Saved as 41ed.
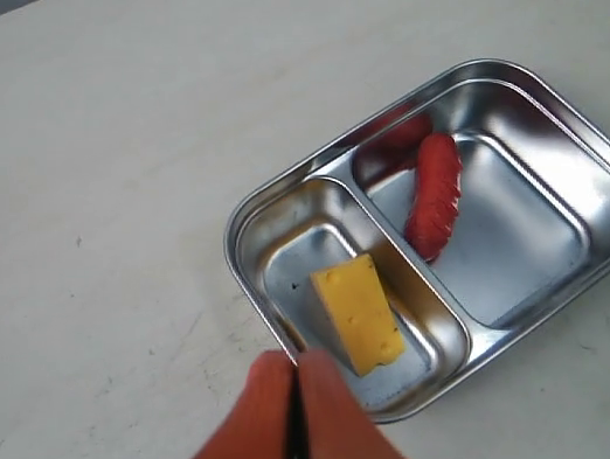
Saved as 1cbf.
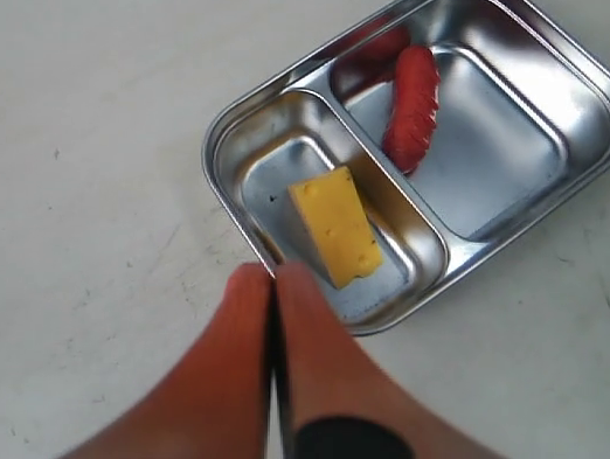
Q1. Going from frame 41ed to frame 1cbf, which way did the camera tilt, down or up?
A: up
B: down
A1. B

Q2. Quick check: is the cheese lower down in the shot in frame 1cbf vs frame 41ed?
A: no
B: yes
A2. A

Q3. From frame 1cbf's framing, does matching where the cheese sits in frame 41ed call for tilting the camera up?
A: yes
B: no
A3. A

